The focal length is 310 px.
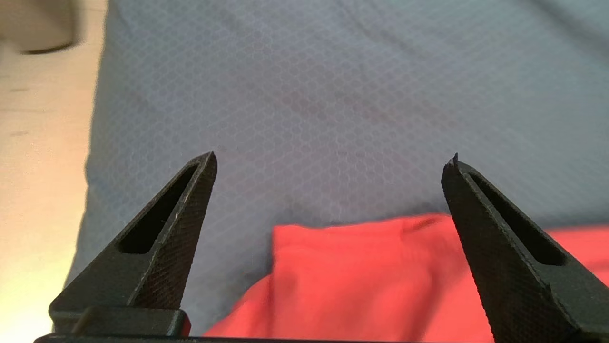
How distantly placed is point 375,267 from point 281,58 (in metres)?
0.162

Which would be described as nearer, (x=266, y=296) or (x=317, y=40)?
(x=266, y=296)

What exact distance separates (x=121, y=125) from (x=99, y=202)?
57mm

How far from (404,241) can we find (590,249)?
122 mm

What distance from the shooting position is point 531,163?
219 millimetres

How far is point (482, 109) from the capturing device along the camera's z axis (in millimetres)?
225

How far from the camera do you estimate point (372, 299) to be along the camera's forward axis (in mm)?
200

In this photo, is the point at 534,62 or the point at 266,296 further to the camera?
the point at 534,62

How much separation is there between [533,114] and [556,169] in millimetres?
42

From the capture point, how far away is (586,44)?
23.5 centimetres

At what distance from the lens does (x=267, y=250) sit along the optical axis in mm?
213

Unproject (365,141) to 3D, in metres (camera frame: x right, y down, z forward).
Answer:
(0.042, -0.025, 0.223)

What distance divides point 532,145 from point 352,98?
133mm

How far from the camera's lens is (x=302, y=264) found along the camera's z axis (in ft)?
0.649

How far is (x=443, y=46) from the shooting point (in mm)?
231

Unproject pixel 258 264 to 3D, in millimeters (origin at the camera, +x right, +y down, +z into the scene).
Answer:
(-33, 61, 213)

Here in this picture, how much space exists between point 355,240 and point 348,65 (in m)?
0.128

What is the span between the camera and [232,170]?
21.6 centimetres

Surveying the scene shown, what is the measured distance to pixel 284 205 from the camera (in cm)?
21.6

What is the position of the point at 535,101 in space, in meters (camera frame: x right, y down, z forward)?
(0.168, -0.055, 0.227)
